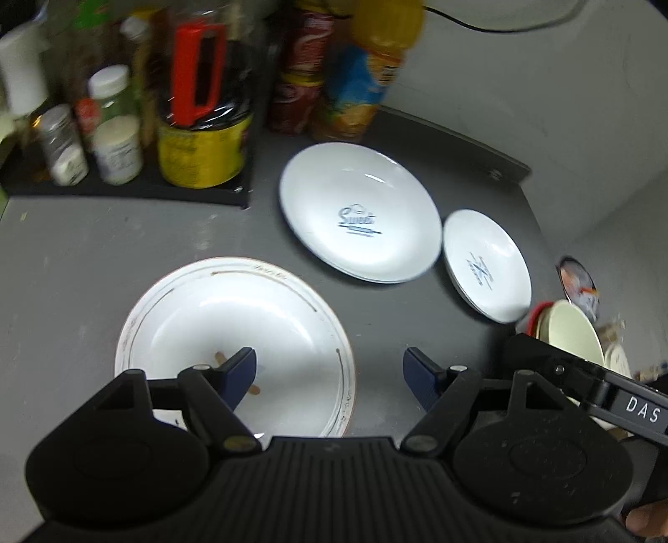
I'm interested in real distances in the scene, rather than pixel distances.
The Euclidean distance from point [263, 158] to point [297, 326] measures 0.215m.
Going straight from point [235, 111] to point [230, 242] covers 0.127m.
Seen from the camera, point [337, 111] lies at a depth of 0.348m.
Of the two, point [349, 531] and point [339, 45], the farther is point [339, 45].
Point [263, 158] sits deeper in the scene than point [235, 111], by 0.127m.
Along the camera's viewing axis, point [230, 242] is 0.299m out.
